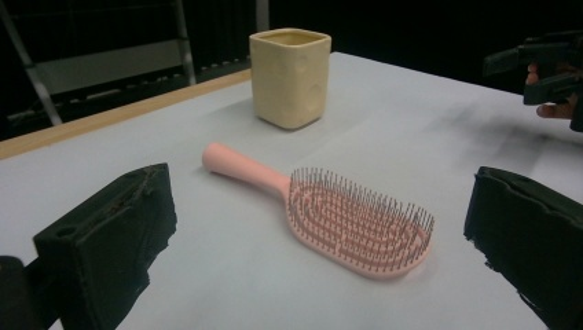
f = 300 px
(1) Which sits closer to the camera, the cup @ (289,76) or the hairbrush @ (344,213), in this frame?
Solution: The hairbrush
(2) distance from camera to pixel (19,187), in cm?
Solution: 29.4 centimeters
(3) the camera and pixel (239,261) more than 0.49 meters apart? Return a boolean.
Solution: False
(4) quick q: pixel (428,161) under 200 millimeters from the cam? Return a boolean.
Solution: False
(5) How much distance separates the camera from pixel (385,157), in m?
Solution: 0.353 meters
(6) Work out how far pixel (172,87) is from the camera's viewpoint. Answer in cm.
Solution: 210.6 centimeters
